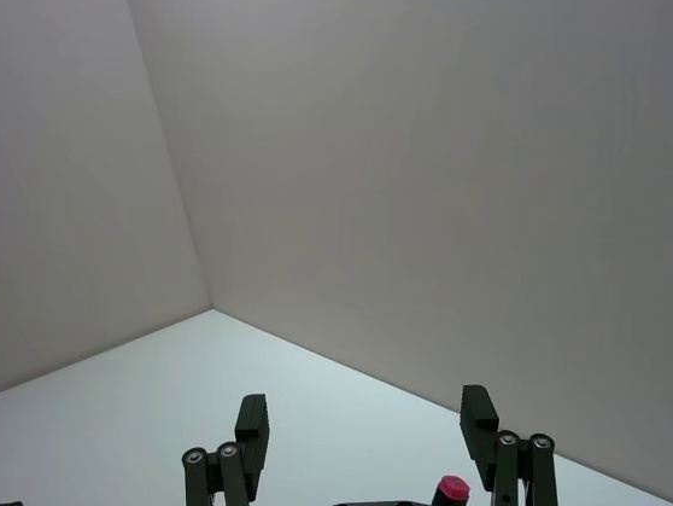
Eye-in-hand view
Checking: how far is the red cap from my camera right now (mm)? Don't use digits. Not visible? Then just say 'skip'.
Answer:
Two hundred eighteen millimetres
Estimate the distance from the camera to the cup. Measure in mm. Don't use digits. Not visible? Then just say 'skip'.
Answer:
skip
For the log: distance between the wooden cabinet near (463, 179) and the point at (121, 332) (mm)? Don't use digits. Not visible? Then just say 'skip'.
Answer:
skip
